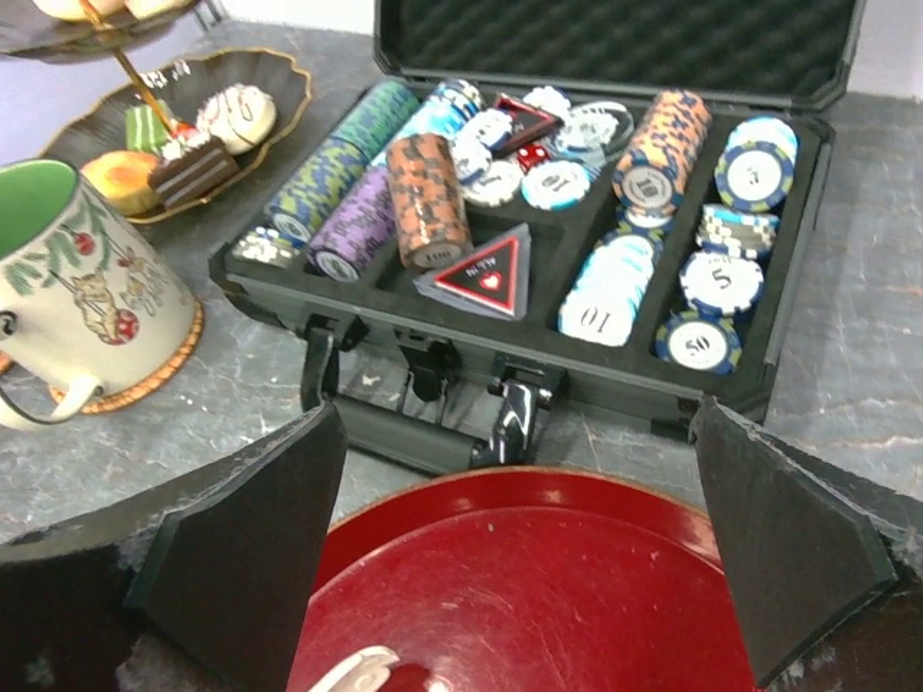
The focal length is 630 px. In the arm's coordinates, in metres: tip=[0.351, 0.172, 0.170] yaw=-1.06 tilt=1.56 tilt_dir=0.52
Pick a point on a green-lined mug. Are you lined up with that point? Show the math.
Green-lined mug: at (41, 273)
Spot straight below the gripper: (579, 606)
Gap right in the picture ≈ -0.263 m
Gap up in the picture ≈ 0.150 m
Picture right, in the arm's axes = (cos(yaw), sin(yaw)) = (cos(-1.06), sin(-1.06)) = (0.489, -0.872)
Picture up, in the arm's axes = (-sin(yaw), cos(yaw)) = (0.872, 0.489)
Move = gap right × picture right + gap up × picture up = -0.263 × (0.489, -0.872) + 0.150 × (0.872, 0.489) = (0.002, 0.303) m
Target = tip + move = (0.351, 0.172) + (0.002, 0.303) = (0.353, 0.475) m
Length of the move = √(0.002² + 0.303²) = 0.303 m
Lined up (within 0.02 m)? 0.303 ≥ 0.02, so no
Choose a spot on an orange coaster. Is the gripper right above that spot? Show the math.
Orange coaster: at (126, 397)
Spot straight below the gripper: (579, 606)
Gap right in the picture ≈ -0.277 m
Gap up in the picture ≈ 0.137 m
Picture right, in the arm's axes = (cos(yaw), sin(yaw)) = (cos(-1.06), sin(-1.06)) = (0.489, -0.872)
Picture up, in the arm's axes = (-sin(yaw), cos(yaw)) = (0.872, 0.489)
Move = gap right × picture right + gap up × picture up = -0.277 × (0.489, -0.872) + 0.137 × (0.872, 0.489) = (-0.016, 0.309) m
Target = tip + move = (0.351, 0.172) + (-0.016, 0.309) = (0.335, 0.481) m
Length of the move = √((-0.016)² + 0.309²) = 0.309 m
Lined up (within 0.02 m)? 0.309 ≥ 0.02, so no
